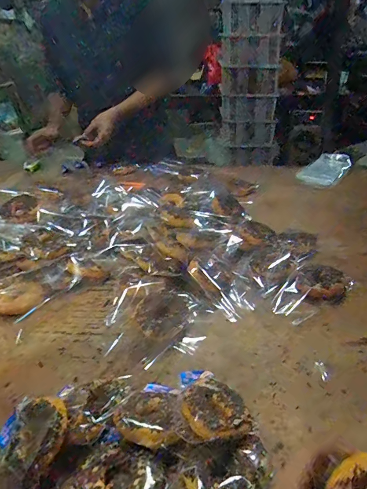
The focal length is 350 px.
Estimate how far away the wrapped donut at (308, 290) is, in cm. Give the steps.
Endpoints: (272, 312), (347, 275)
Real span: about 15.8 cm
Span in pixels = sqrt((347 - 272)^2 + (312 - 275)^2) = 84 px
Distance = focal length * real span / span in pixels = 350 * 15.8 / 84 = 65.8 cm
